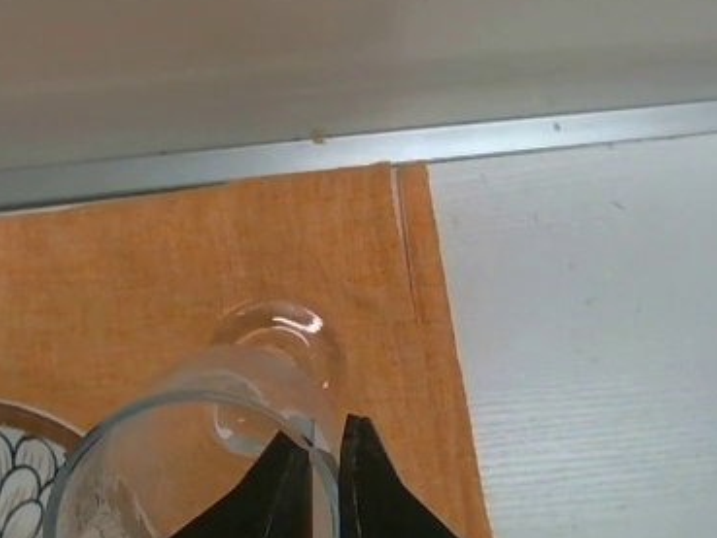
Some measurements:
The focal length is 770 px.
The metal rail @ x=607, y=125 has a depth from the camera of 43.6cm.
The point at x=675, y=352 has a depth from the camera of 39.5cm.
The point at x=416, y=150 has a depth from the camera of 43.3cm.
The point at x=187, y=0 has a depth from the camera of 30.7cm.
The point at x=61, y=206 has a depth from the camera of 40.5cm.
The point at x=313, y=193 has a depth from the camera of 38.0cm.
